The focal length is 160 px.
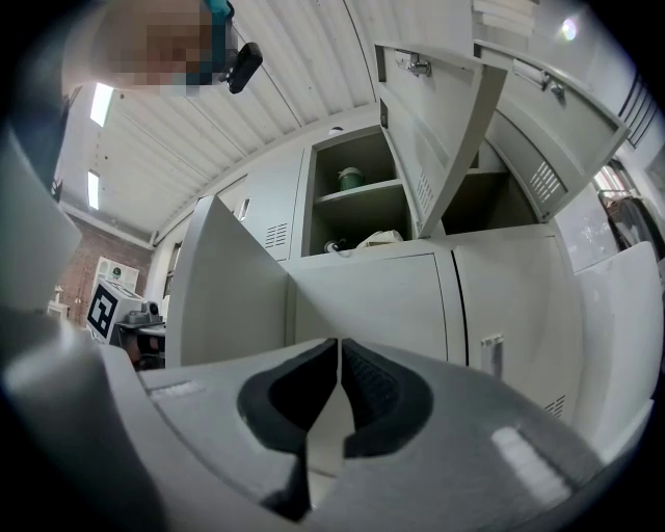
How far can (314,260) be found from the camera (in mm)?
325

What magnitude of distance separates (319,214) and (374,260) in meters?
0.284

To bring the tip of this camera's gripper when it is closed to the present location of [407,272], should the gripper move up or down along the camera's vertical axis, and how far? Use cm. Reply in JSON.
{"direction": "up", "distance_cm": 3.7}

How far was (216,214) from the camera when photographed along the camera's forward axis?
114 mm

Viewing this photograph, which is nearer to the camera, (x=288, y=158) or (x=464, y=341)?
(x=464, y=341)

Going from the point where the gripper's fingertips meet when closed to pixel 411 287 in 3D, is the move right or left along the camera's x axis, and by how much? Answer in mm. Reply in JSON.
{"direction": "right", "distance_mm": 135}

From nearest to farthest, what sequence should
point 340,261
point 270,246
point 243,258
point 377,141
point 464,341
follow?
point 243,258 < point 464,341 < point 340,261 < point 270,246 < point 377,141

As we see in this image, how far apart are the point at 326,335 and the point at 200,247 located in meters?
0.239

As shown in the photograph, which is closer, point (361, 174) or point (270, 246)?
point (270, 246)

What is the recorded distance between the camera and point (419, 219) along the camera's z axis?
26.8cm

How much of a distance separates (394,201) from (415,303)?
0.332 metres

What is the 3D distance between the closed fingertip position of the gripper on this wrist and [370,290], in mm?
174

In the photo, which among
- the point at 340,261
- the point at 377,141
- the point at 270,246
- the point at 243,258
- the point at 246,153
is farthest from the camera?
the point at 246,153

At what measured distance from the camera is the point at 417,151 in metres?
0.217

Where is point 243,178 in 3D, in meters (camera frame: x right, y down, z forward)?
(-1.009, -0.943, 1.477)

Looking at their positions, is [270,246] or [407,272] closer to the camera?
[407,272]

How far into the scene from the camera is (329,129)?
1076mm

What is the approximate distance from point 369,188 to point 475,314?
374 mm

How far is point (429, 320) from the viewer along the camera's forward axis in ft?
0.713

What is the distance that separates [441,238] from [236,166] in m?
2.067

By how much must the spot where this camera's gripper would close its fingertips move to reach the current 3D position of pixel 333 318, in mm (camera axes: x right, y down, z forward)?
(4, 47, 168)

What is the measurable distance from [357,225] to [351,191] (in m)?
0.178

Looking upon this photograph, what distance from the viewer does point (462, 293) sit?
204mm

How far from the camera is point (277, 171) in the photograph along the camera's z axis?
0.489 metres

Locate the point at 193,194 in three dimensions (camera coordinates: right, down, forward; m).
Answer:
(-2.100, -1.020, 1.766)

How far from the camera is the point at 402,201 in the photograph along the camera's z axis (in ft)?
1.442

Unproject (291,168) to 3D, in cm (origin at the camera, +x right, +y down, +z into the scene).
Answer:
(-14.3, -31.2, 46.5)
